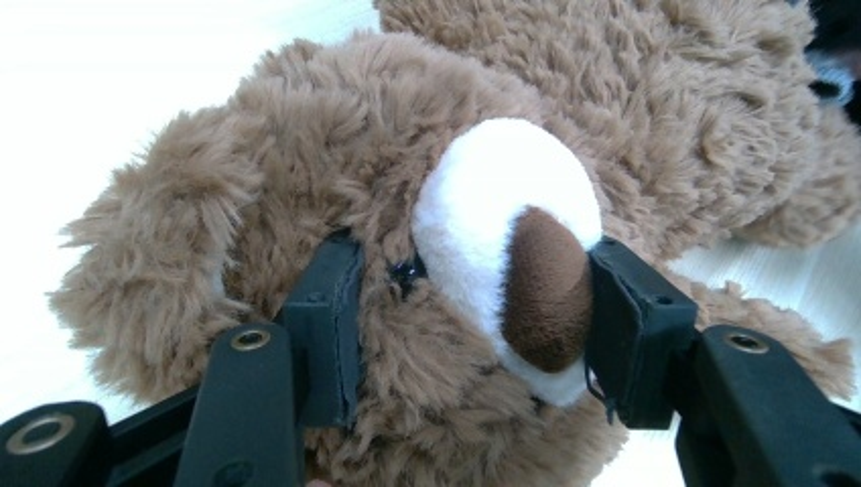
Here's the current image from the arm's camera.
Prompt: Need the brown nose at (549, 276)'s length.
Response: 1.3 inches

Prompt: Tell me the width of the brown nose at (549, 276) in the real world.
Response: 0.7 inches

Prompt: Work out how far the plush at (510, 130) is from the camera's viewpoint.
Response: 4.1 inches

